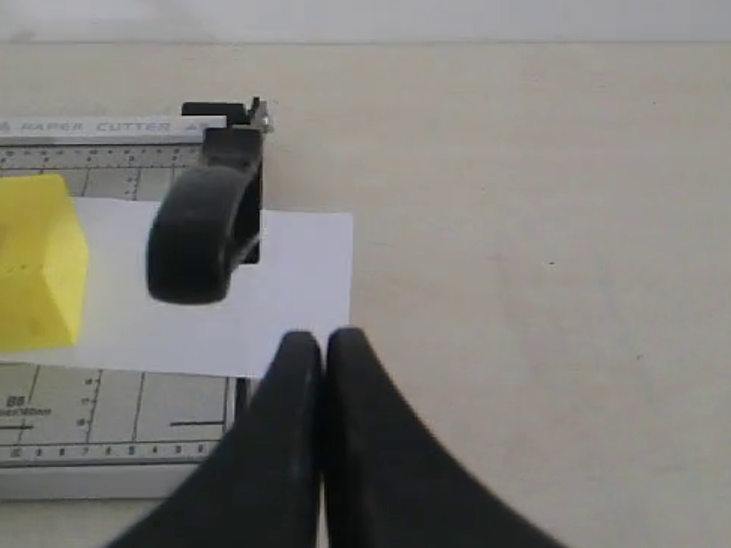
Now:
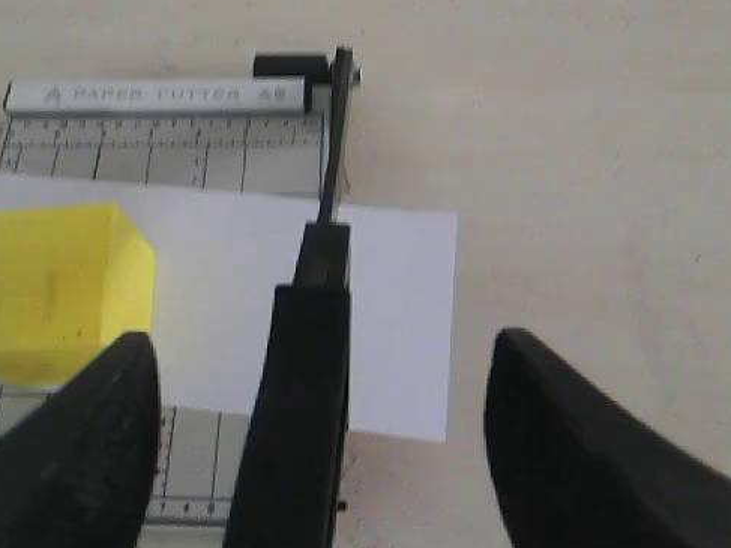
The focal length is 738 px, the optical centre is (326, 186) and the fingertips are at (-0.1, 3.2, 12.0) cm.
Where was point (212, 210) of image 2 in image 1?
[142, 215]
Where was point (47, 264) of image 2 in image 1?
out of view
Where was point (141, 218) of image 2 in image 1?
[77, 222]
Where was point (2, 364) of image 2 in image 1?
out of view
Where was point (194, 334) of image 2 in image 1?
[122, 311]
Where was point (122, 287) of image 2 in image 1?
[62, 247]
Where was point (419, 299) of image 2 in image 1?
[323, 274]
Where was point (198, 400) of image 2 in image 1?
[124, 364]
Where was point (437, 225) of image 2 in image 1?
[337, 222]
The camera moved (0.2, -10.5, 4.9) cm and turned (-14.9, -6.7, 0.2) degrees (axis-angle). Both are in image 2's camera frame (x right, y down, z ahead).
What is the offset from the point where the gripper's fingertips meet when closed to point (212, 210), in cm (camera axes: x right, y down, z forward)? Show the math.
In image 1: (142, 215)
Lens distortion: small
With the camera's turn undone = (142, 215) rotated by (14.9, 6.7, -0.2) degrees = (228, 22)
Disparity in y = 22 - 210 = -188 px
Pixels from centre = 22 - 186 = -164 px
Depth = (focal length · move down - pixels from centre · move ahead) / disparity = (738 · (-10.5) - (-164) · 4.9) / (-188) = (-7749 - (-803.6)) / (-188) = -6945.4 / (-188) = 36.9 cm
Right of the camera = (x - centre x) · depth / focal length = (212 - 326) · 36.9 / 738 = -5.7 cm
Down from the camera = (y - centre y) · depth / focal length = (210 - 186) · 36.9 / 738 = 1.2 cm
From the fingertips = (right, down, depth) - fingertips = (-5.7, 1.2, 36.9) - (-0.1, 3.2, 12.0) = (-5.6, -2.0, 24.9) cm
Between the fingers? no
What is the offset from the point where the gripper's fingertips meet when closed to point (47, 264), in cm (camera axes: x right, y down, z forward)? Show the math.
In image 1: out of view, so can't triangulate
Depth ≈ 29.4 cm
Right of the camera = (x - centre x) · depth / focal length = (47 - 326) · 29.4 / 738 = -11.1 cm
Down from the camera = (y - centre y) · depth / focal length = (264 - 186) · 29.4 / 738 = 3.1 cm
From the fingertips = (right, down, depth) - fingertips = (-11.1, 3.1, 29.4) - (-0.1, 3.2, 12.0) = (-11.0, -0.1, 17.4) cm
Between the fingers? no
